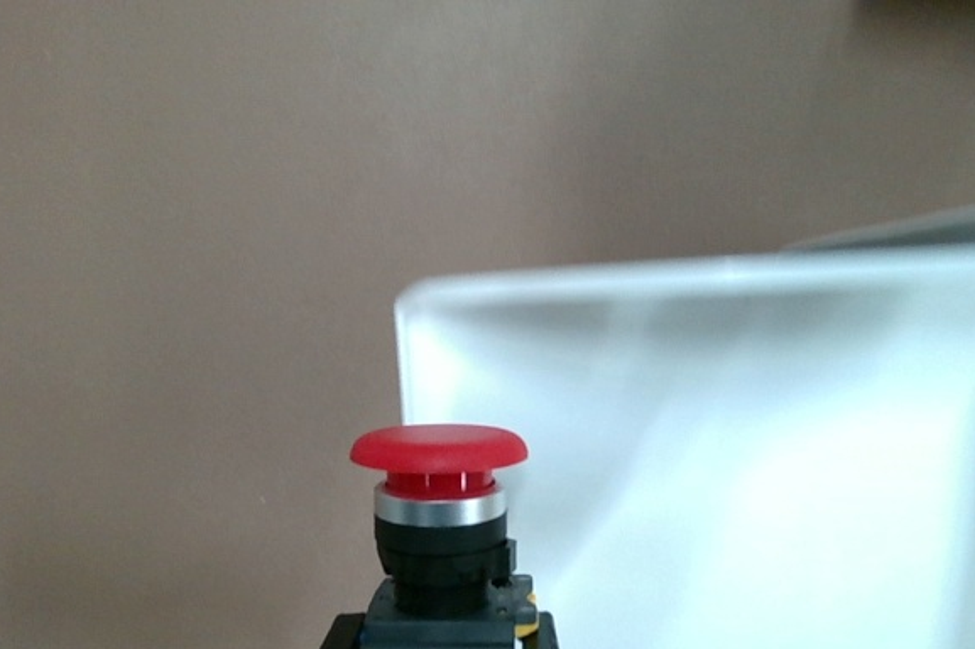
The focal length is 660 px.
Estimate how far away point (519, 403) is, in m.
0.23
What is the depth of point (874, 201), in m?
0.33
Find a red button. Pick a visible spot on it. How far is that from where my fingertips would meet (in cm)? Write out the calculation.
Where the fingertips would meet: at (442, 646), depth ≈ 16.4 cm
Red button: at (431, 460), depth ≈ 13.6 cm
Forward = object depth − fingertip depth = 13.6 − 16.4 = -2.8 cm
Right of the fingertips ≈ 0.0 cm
Down from the fingertips ≈ -4.9 cm
Straight-line distance = √(forward² + right² + down²) = √((-2.8)² + 0.0² + (-4.9)²) = 5.6 cm
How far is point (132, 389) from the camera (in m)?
0.35
